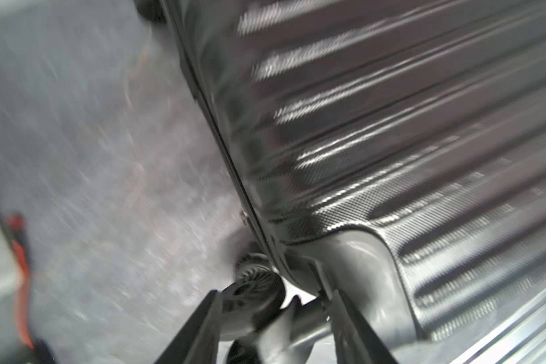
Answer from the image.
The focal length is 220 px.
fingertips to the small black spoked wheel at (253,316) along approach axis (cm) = 1.0
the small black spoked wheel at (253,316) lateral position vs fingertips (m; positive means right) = -0.010
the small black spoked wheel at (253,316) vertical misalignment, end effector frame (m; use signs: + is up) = -0.021
